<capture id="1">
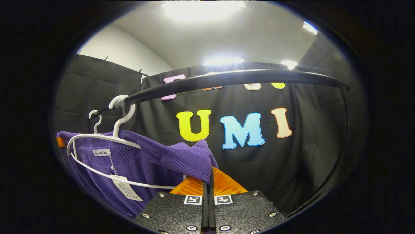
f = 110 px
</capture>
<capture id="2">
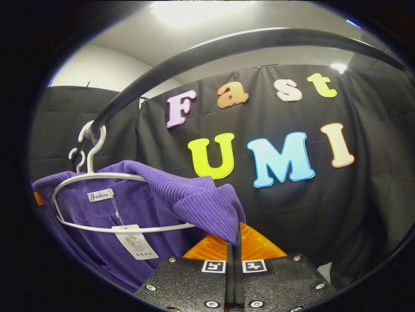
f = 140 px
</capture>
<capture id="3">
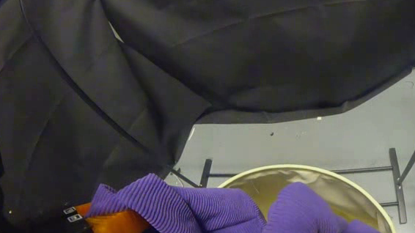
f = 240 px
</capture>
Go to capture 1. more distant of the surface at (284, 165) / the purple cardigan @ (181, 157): the surface at (284, 165)
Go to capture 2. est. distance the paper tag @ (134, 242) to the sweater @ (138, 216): 51 mm
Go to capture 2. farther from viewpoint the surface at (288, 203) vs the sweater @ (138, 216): the surface at (288, 203)
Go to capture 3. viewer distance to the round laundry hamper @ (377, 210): 241 mm
